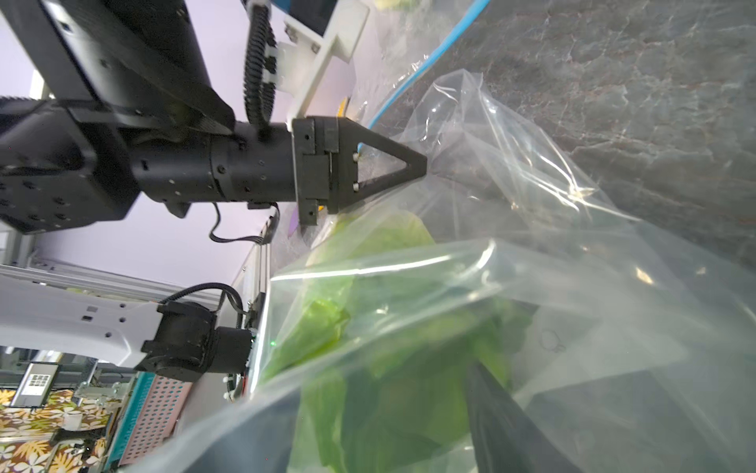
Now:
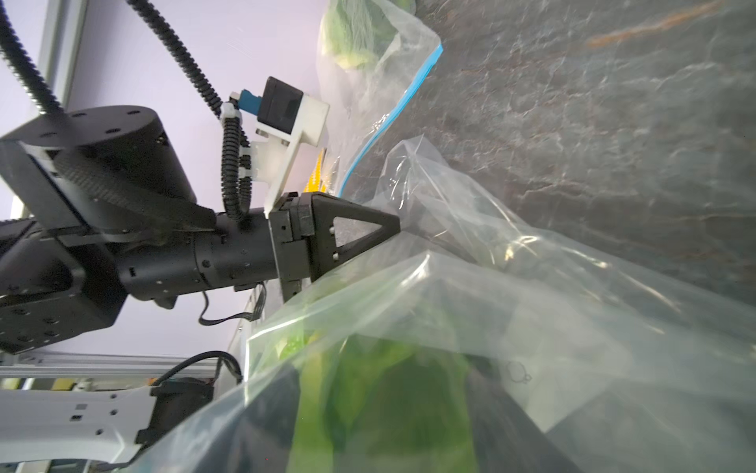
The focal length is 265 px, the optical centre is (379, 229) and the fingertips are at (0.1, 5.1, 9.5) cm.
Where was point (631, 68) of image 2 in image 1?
[732, 13]
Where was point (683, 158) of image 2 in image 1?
out of view
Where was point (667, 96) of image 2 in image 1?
out of view
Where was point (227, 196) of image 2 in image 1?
[249, 99]
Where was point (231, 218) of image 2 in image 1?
[251, 124]
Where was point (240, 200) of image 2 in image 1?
[262, 107]
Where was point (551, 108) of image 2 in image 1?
[621, 58]
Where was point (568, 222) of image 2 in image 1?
[621, 181]
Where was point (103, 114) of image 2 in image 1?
out of view
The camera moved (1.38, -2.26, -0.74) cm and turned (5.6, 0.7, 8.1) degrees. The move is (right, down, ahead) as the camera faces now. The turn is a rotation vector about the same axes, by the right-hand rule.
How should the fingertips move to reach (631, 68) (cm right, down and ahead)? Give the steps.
Match in image 1: (732, 13)
Lens distortion: small
Without the rotation = (732, 13) rotated by (-5.6, -0.7, -8.1) degrees = (668, 14)
Shift in y = 14 - 68 = -54 px
Pixels from centre = 14 - 229 = -215 px
Depth = (focal length * move down - pixels from centre * move ahead) / shift = (265 * (-2.26) - (-215) * (-0.74)) / (-54) = (-598.9 - 159.1) / (-54) = -758 / (-54) = 14.0 cm
Right of the camera ≈ 13.4 cm
Down from the camera ≈ -8.0 cm
Offset = (right, down, depth) - fingertips = (13.4, -8.0, 14.0) - (0.1, 5.1, 9.5) = (13.3, -13.1, 4.5) cm
If I closed now, would that point be between the fingertips? no
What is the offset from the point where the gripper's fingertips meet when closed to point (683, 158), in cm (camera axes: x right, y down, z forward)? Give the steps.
Match in image 1: out of view, so can't triangulate
Depth ≈ 11.6 cm
Right of the camera ≈ 13.4 cm
Down from the camera ≈ -2.9 cm
Offset = (right, down, depth) - fingertips = (13.4, -2.9, 11.6) - (0.1, 5.1, 9.5) = (13.3, -8.0, 2.1) cm
If I closed now, would that point be between the fingertips? no
